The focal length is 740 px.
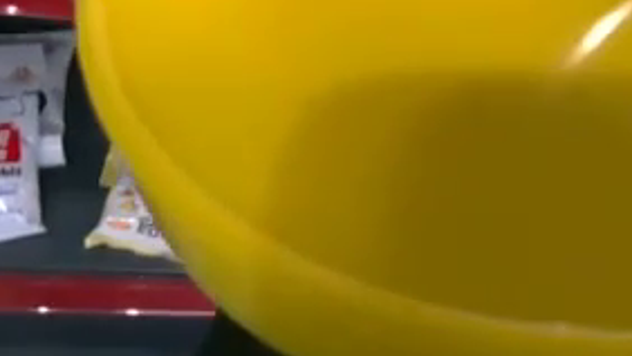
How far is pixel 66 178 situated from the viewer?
0.778 m

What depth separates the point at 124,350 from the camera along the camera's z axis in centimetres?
108.1

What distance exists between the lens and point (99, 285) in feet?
2.414

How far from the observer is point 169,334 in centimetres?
109.1

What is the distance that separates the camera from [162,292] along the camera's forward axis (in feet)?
2.423

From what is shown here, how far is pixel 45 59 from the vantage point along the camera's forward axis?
0.798 metres
